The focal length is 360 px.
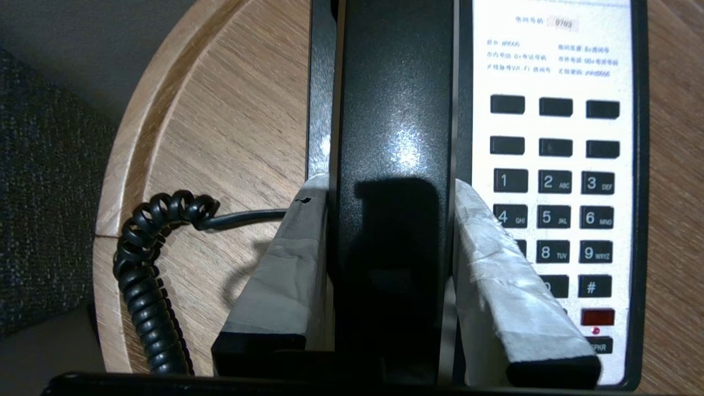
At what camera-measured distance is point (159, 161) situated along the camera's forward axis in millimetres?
183

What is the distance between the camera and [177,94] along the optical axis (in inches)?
7.49

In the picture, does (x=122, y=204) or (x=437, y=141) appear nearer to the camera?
(x=437, y=141)

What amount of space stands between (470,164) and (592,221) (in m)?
0.061

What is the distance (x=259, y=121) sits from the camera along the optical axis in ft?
0.629

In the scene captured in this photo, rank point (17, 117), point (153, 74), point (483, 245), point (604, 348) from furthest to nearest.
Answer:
point (17, 117) → point (153, 74) → point (604, 348) → point (483, 245)

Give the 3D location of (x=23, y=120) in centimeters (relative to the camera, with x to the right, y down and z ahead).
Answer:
(-30.5, -7.5, 32.7)

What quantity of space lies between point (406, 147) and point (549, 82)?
89 millimetres

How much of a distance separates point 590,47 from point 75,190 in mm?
460

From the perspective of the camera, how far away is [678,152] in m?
0.222

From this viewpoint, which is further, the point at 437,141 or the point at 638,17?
the point at 638,17

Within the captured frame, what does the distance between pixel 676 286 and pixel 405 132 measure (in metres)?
0.214

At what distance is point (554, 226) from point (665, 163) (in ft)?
0.432

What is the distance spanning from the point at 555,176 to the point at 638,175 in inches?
1.55

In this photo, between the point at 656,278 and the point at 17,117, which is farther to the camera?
the point at 17,117

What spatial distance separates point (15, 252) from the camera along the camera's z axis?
0.278 metres

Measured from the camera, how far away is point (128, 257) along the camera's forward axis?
16.2 centimetres

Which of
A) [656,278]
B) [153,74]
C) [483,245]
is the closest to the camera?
[483,245]

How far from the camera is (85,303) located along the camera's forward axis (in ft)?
1.169

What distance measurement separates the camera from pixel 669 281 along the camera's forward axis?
20.9 cm

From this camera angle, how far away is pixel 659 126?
22.4 cm

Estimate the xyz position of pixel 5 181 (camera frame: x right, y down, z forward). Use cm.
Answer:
(-28.2, -1.6, 28.6)

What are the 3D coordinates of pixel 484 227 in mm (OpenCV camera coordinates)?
(38, 8, 103)
